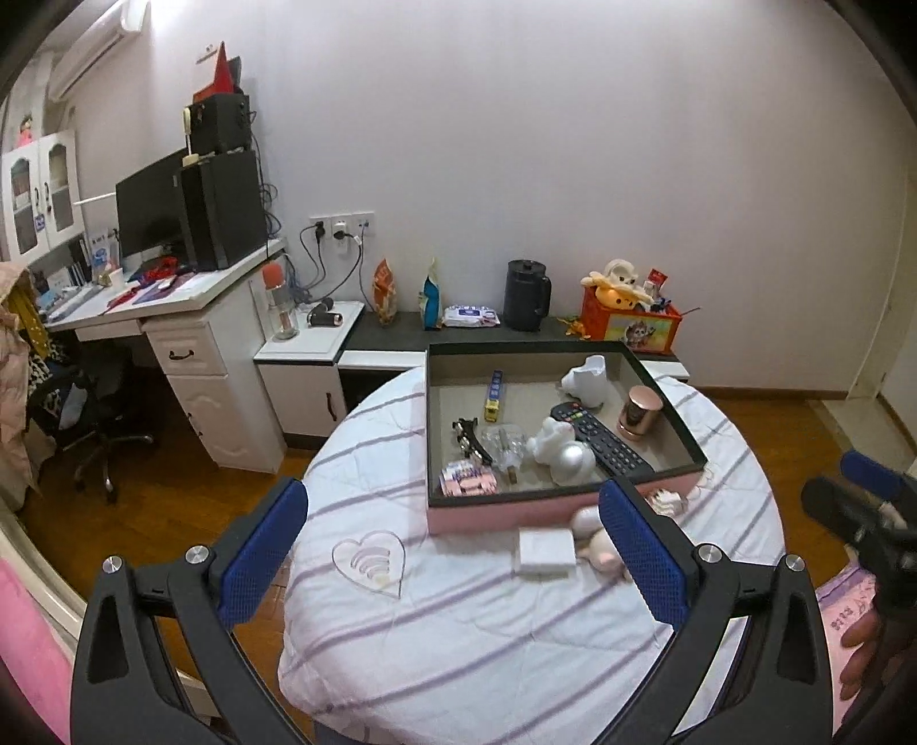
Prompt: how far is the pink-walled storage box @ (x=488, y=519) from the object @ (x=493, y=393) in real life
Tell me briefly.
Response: Roughly 0.171 m in a straight line.

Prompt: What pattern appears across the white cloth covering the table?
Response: Purplish-grey stripes

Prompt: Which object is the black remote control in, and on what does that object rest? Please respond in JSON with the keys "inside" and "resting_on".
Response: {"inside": "open box", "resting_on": "cloth-covered table"}

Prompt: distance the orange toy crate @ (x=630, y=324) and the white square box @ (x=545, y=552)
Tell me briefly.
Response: 0.997 m

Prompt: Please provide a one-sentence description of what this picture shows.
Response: A wide-angle view of a room shows a cloth-covered table bearing an open box of assorted small items, with a desk, a computer monitor and low cabinets along the wall behind it and gripper jaws in the foreground.

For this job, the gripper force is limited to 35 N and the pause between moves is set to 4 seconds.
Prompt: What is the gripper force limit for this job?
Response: The gripper force limit is 35 N.

